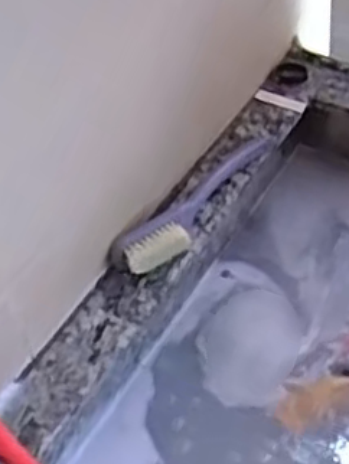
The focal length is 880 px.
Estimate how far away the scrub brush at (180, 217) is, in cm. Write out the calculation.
Opposite edges: (111, 262), (272, 142)
Real size across the line of sight: about 20.4 cm
Size in the image = sqrt((272 - 111)^2 + (262 - 142)^2) = 201 px
Depth = focal length * real size / size in the image = 880 * 20.4 / 201 = 89.3 cm
